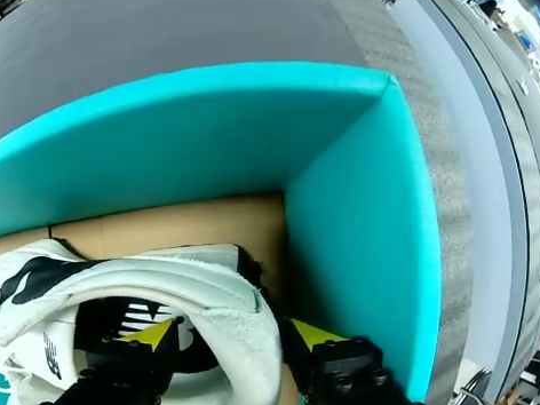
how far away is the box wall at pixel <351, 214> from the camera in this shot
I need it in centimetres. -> Roughly 8.5 centimeters
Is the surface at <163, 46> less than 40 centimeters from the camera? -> Yes
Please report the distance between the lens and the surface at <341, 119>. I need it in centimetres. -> Roughly 7.0 centimeters
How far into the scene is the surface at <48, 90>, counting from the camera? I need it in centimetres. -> Roughly 17.2 centimeters
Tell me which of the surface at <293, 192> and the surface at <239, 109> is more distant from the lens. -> The surface at <293, 192>
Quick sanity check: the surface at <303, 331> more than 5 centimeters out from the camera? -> Yes
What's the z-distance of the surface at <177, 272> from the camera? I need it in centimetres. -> Roughly 9.2 centimeters
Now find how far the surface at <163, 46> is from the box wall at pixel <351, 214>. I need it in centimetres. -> Roughly 24.7 centimeters
